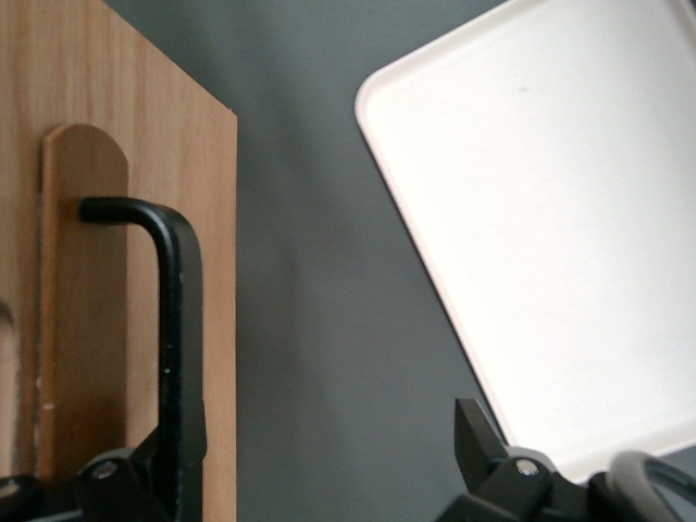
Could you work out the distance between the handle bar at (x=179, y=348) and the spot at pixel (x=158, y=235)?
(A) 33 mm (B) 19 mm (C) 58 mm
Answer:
A
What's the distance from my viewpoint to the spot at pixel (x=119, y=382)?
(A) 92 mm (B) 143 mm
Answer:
B
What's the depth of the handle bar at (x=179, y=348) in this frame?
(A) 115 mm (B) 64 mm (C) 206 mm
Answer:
A
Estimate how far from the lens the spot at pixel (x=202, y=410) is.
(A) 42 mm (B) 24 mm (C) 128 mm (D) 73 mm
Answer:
C
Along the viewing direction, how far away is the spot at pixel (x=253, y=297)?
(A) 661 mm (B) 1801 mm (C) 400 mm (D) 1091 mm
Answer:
C
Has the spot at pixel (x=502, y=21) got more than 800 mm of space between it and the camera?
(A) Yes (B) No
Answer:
B
